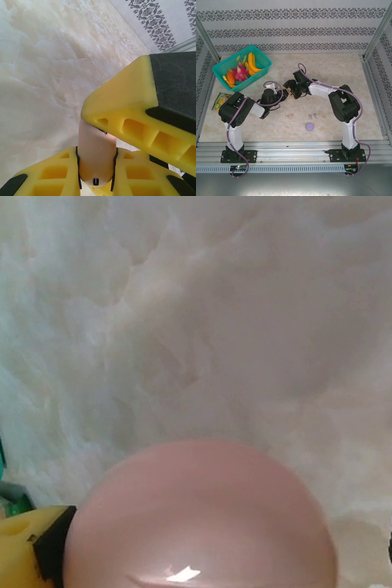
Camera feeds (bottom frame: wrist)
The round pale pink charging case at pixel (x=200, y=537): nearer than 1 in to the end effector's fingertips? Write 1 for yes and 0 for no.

1

